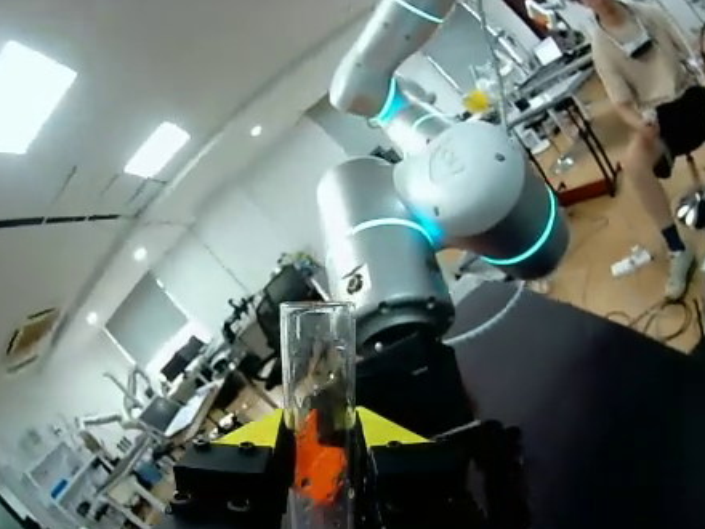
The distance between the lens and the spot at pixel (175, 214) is 4.15m.
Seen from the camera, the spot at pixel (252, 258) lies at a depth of 5.10m.
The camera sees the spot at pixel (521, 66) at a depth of 3.60m.
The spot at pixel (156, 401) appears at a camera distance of 1.95m.
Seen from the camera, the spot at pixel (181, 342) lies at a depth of 5.16m.
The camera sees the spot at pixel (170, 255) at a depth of 4.97m.
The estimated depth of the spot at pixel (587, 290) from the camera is 1.40m.
